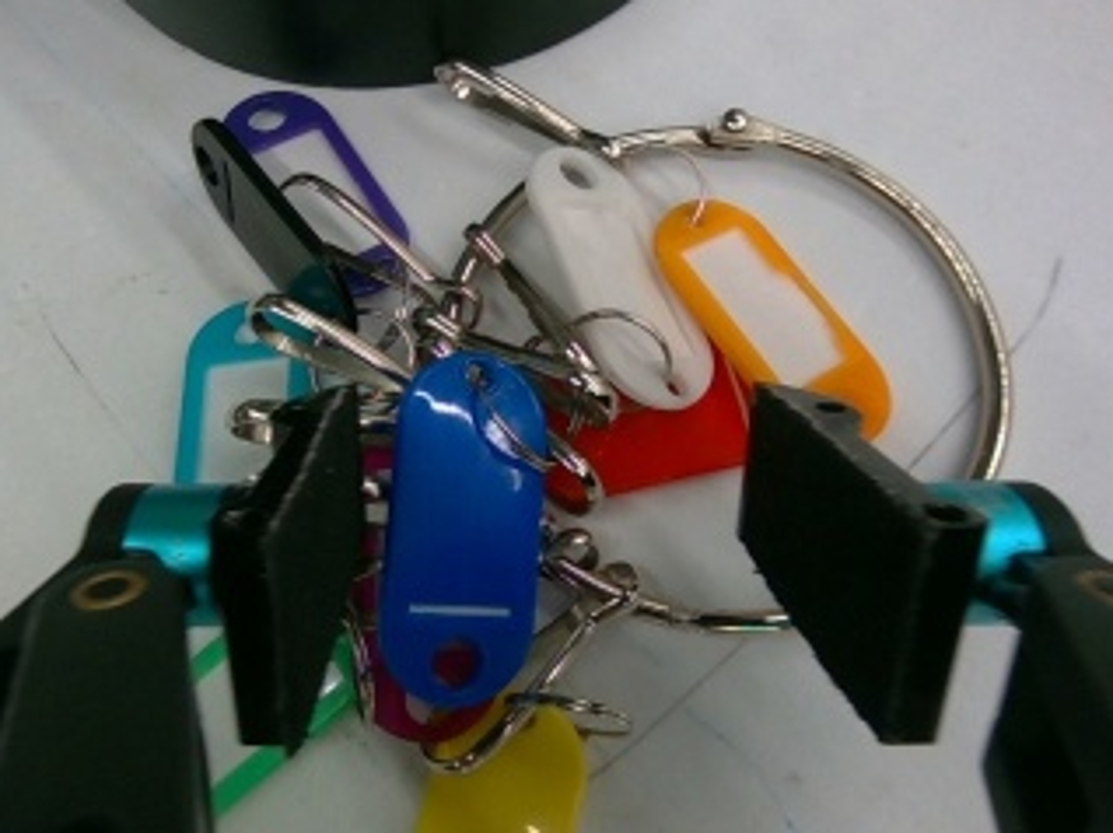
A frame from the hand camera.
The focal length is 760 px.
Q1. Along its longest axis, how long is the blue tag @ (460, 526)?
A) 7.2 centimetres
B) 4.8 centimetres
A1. B

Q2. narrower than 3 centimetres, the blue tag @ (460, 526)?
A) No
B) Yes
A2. B

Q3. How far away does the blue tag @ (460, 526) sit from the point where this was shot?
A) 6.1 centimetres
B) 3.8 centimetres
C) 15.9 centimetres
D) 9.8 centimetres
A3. D

